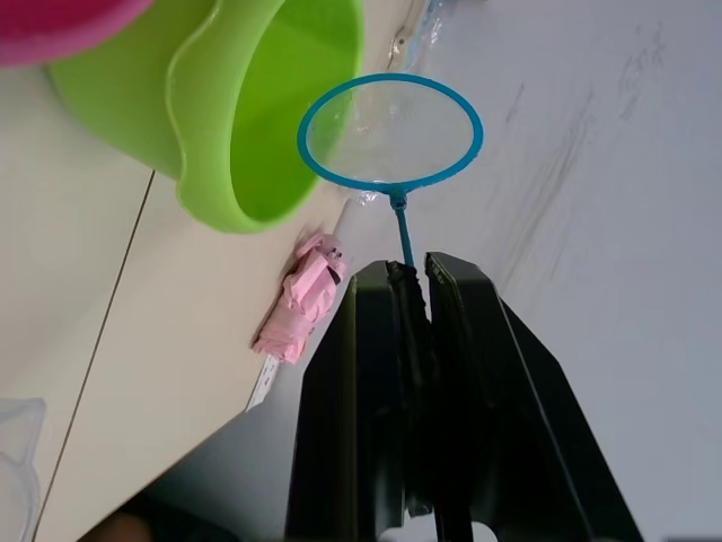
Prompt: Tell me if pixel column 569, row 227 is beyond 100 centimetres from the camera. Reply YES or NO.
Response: NO.

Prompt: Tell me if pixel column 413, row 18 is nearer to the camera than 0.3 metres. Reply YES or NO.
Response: NO.

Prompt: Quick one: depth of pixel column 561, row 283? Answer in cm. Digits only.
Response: 66.9

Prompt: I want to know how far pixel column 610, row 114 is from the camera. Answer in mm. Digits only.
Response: 631

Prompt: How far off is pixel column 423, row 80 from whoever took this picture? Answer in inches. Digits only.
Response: 8.2

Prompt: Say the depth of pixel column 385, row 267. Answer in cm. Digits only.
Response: 8.8

